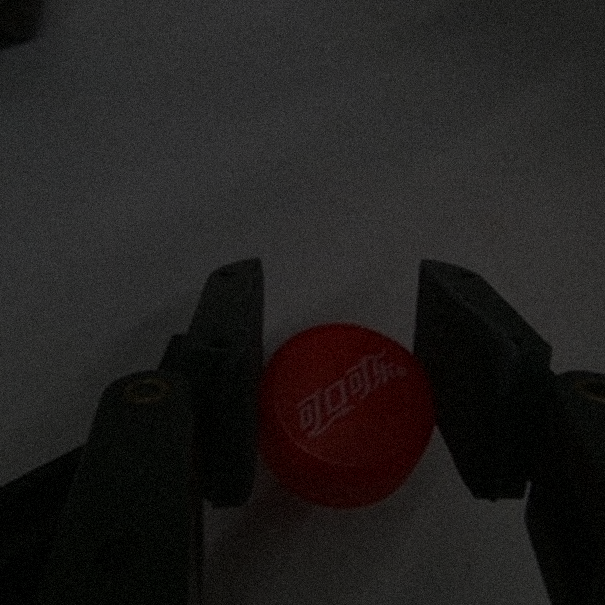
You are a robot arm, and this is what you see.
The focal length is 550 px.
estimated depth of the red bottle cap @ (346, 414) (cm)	8.7
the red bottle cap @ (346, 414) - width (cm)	2.8
